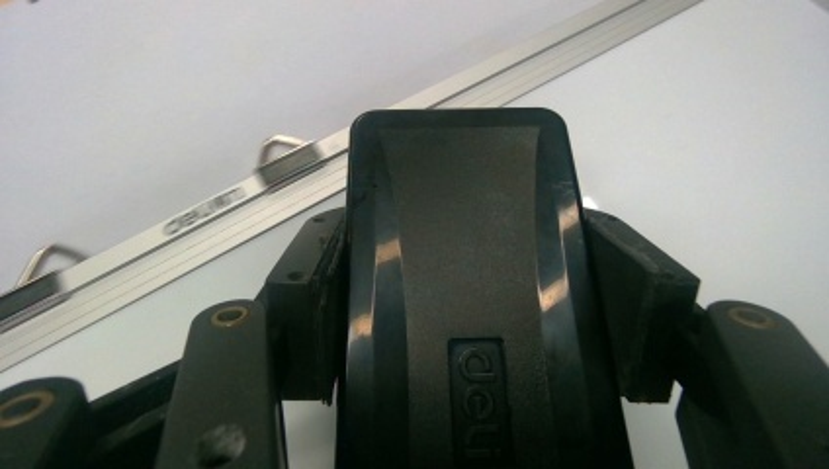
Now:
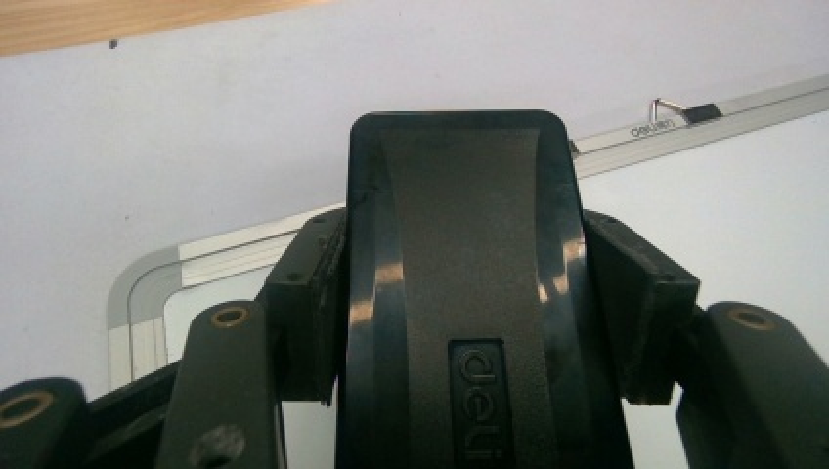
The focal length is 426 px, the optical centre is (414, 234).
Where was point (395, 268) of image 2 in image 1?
moved
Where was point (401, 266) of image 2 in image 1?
moved
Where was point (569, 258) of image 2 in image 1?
moved
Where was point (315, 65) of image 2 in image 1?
out of view
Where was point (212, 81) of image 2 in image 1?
out of view
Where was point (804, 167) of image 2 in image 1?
hidden
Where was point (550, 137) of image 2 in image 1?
on the gripper
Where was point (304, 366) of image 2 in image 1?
on the gripper
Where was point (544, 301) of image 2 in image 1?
moved
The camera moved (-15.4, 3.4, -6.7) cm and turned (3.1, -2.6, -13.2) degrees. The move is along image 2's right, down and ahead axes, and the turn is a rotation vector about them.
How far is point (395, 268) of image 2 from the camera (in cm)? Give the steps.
Same point in image 1: it moved, so can't triangulate
Estimated depth ≈ 7.4 cm
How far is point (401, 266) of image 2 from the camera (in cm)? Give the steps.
Same point in image 1: it moved, so can't triangulate
Estimated depth ≈ 7.4 cm
